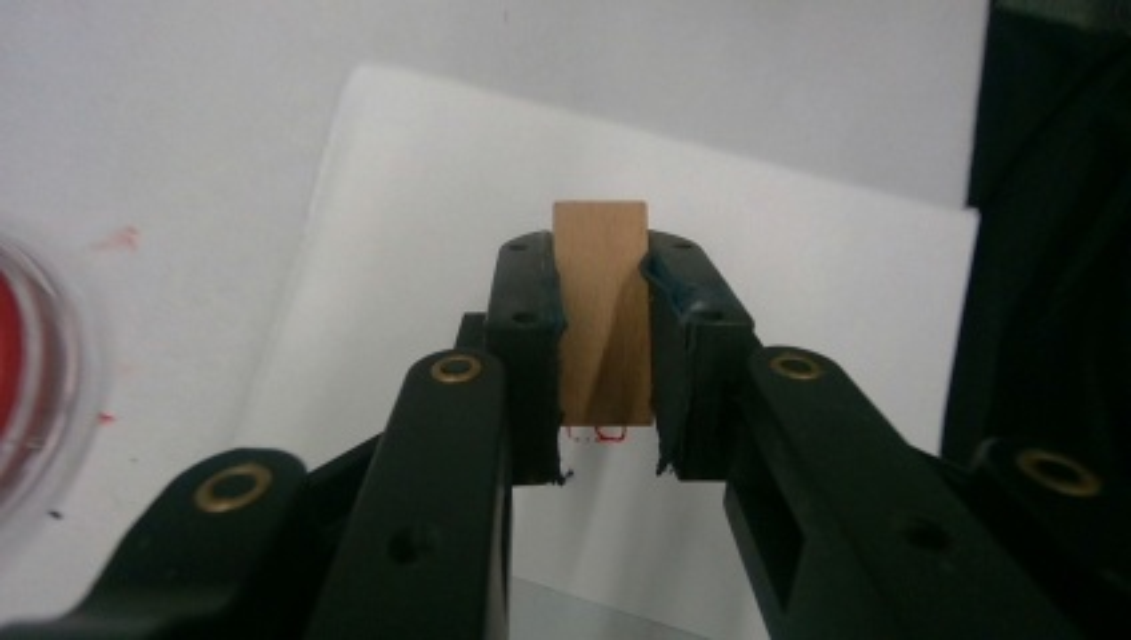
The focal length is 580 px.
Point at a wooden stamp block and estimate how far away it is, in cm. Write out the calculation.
Location: (601, 308)
Edge pixels: (599, 200), (605, 424)
Size in the image = sqrt((605 - 599)**2 + (424 - 200)**2) = 224 px
Real size ~ 4.0 cm
Depth = focal length * real size / size in the image = 580 * 4.0 / 224 = 10.4 cm
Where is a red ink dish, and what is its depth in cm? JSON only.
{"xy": [33, 388], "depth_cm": 12.2}
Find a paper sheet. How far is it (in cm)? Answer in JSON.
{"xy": [401, 268], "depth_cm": 13.6}
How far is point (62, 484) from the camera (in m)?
0.13
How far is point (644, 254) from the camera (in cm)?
10.2
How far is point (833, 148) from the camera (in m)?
0.14
